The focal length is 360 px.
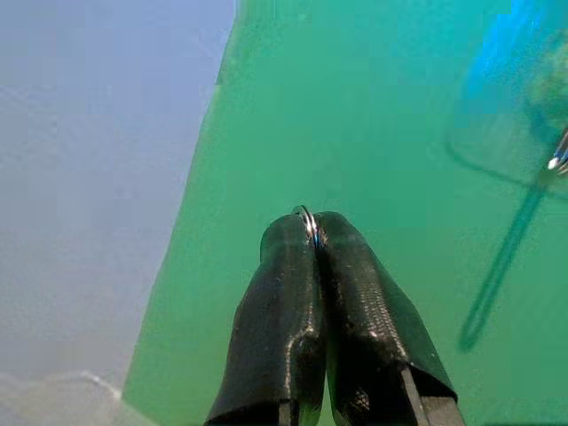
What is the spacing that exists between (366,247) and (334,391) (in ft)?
0.094

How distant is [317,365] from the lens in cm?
6.2

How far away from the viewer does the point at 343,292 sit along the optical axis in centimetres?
6.6

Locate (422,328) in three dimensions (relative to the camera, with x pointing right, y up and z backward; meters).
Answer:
(0.026, -0.022, -0.067)

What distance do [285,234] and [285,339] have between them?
0.025 meters

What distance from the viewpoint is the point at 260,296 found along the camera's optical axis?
64mm

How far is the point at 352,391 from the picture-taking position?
0.063m

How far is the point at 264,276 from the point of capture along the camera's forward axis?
69 mm

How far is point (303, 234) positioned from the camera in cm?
7.6

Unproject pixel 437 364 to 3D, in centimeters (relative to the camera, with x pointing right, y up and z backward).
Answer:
(2.6, -2.6, -6.0)

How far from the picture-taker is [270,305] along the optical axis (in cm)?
6.1

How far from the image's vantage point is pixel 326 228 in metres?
0.079
